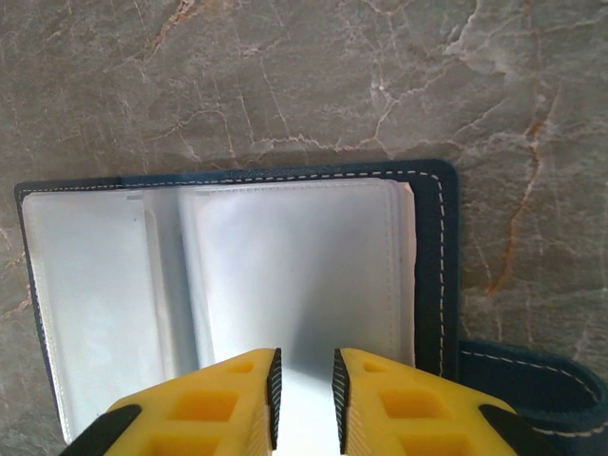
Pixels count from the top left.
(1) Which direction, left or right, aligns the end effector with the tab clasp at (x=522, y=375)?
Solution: Right.
